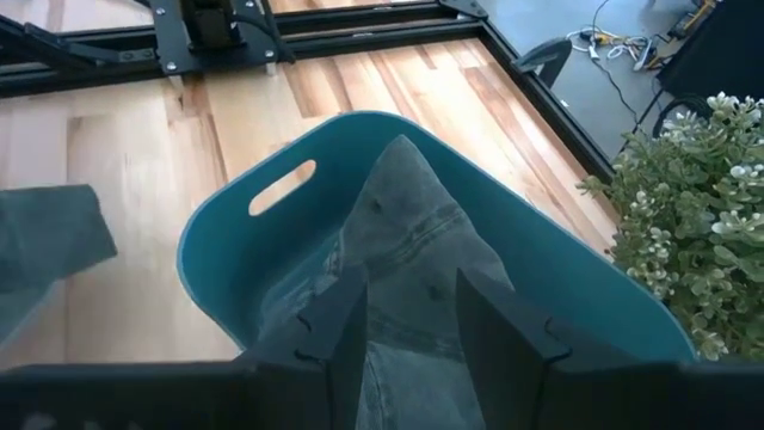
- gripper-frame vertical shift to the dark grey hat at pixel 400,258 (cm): down: 5
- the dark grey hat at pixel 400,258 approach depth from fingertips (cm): 11
